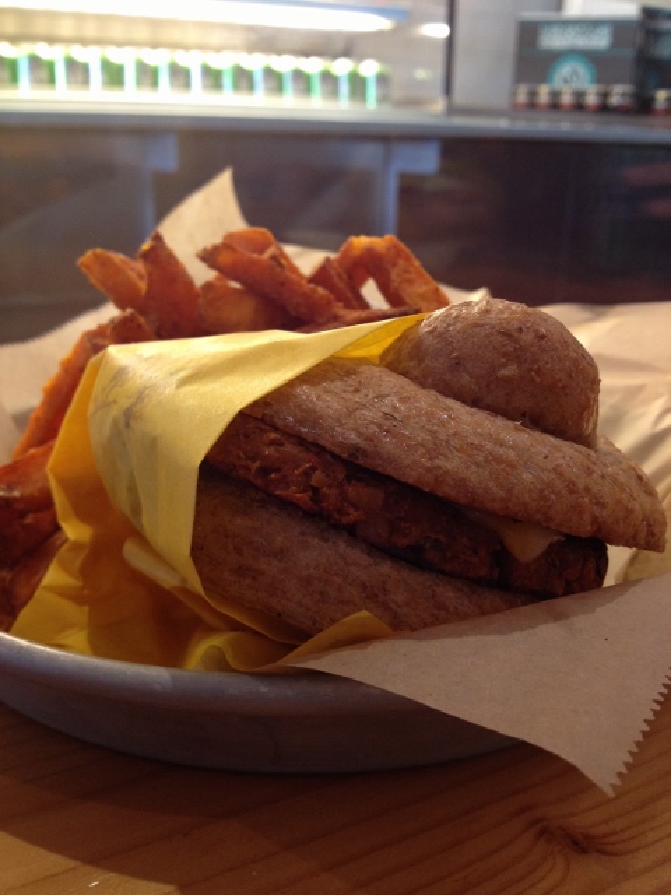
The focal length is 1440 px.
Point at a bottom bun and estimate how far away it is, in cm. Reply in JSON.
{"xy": [318, 568], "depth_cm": 32.0}
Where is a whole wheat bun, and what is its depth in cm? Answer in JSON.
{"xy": [467, 455], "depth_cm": 31.5}
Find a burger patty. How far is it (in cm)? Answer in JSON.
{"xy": [397, 515], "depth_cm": 32.4}
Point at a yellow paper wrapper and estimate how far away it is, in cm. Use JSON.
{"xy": [155, 502], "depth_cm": 33.6}
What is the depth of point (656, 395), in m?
0.474
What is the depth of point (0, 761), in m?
0.324
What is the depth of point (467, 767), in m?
0.324
